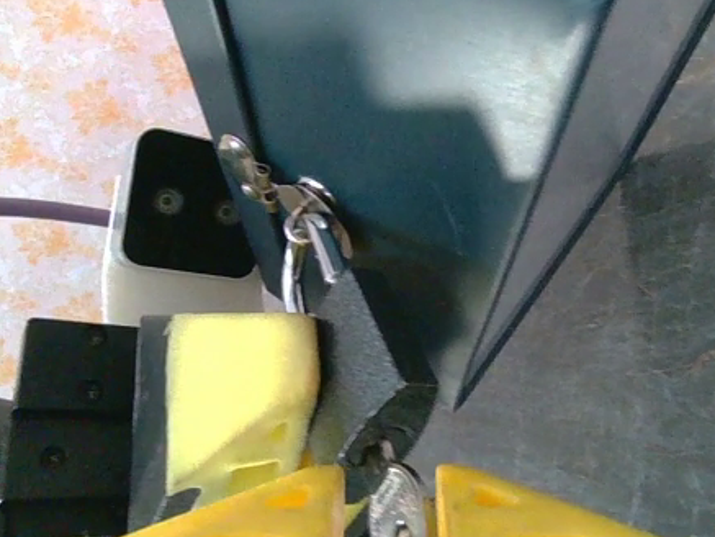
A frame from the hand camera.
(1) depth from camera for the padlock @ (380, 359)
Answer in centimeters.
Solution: That's 10.1 centimeters.
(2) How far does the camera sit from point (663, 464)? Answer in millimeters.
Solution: Around 185 millimeters.
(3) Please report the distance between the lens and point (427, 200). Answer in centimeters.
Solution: Around 11.0 centimeters.
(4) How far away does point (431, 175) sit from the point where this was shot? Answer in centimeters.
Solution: Roughly 10.4 centimeters from the viewpoint.
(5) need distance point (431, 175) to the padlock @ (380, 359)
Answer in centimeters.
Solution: My estimate is 3.1 centimeters.
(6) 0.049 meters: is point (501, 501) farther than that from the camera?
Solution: Yep.
